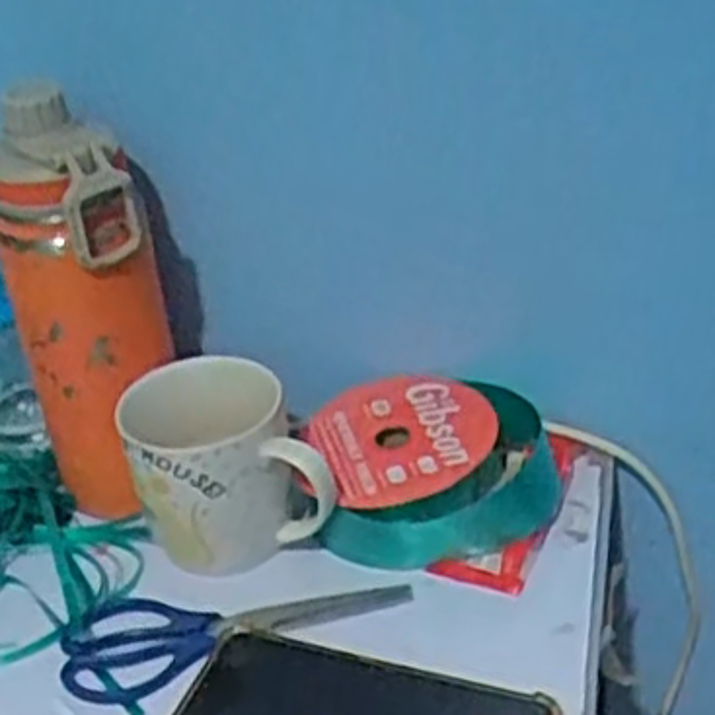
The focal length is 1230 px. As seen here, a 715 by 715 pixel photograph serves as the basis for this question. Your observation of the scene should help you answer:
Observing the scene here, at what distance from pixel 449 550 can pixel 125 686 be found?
0.175m

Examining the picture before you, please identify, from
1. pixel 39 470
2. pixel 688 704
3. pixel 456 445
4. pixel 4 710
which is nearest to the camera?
pixel 4 710

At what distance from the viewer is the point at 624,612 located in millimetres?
776

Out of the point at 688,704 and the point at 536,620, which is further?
the point at 688,704

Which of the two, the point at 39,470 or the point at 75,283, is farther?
the point at 39,470

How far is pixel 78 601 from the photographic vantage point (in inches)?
24.96

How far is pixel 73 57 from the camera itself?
1.952ft

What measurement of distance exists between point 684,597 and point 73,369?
1.307ft

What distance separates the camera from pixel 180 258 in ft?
2.279

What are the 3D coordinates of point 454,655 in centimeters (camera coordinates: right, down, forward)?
(4.6, 14.1, 57.3)

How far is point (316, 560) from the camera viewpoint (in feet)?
2.113

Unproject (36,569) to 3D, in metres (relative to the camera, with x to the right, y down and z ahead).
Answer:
(-0.174, 0.115, 0.663)

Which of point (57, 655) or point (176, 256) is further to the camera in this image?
point (176, 256)

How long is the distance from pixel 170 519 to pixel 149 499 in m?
0.015

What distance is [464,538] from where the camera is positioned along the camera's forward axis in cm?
62.9

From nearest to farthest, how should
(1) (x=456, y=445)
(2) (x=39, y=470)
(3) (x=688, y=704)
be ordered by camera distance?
(1) (x=456, y=445), (2) (x=39, y=470), (3) (x=688, y=704)

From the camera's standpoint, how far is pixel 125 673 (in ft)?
1.936

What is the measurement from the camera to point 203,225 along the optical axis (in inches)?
25.88

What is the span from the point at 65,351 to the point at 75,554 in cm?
11.5

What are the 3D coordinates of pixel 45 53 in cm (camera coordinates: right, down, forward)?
(-15.0, -14.6, 60.0)

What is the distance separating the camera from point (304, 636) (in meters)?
0.588

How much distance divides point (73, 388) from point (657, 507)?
339 millimetres

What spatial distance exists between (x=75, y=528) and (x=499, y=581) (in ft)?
0.780
